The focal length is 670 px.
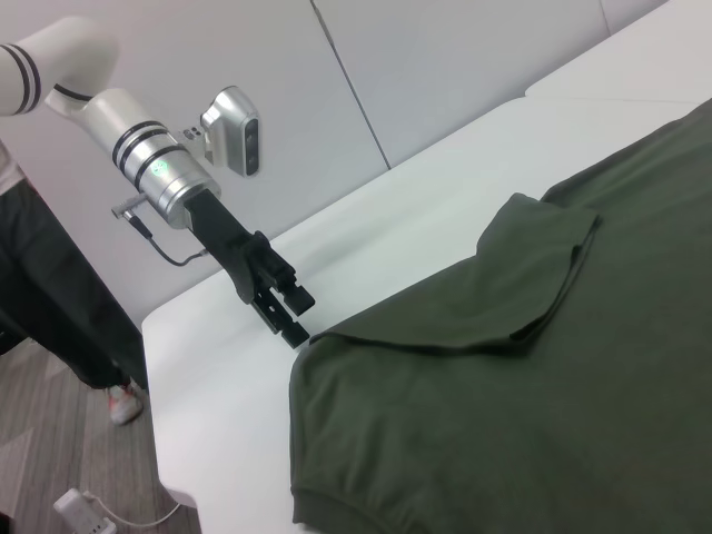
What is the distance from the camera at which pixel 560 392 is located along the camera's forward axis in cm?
39.7

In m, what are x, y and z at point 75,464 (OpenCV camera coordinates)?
(-0.994, 0.677, 2.357)

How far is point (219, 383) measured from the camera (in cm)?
62.7

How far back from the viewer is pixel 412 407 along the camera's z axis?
445 mm

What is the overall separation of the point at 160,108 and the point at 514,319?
552mm

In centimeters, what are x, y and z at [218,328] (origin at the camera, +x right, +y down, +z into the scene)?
(-15.7, 6.5, 73.9)

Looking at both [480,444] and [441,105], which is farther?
[441,105]

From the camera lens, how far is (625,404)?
366 mm

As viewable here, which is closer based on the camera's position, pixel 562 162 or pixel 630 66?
pixel 562 162

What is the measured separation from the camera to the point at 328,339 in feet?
1.866

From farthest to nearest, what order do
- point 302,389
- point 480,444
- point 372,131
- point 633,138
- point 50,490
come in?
1. point 50,490
2. point 372,131
3. point 633,138
4. point 302,389
5. point 480,444

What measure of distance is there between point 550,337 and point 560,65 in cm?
67.8

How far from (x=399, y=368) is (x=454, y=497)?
5.64 inches

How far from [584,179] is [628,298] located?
0.211m

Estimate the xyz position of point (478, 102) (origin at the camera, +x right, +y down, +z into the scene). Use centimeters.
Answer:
(16.8, -24.0, 97.7)

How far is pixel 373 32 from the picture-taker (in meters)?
0.896

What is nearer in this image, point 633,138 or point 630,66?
point 633,138

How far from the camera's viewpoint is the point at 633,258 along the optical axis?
485 mm

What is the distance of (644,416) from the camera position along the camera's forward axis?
35.3 centimetres

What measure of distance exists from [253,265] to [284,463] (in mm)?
181

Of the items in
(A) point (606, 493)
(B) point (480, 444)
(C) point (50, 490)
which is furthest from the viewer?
(C) point (50, 490)

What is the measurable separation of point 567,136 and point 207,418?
484mm

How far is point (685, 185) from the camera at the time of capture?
54.3 cm
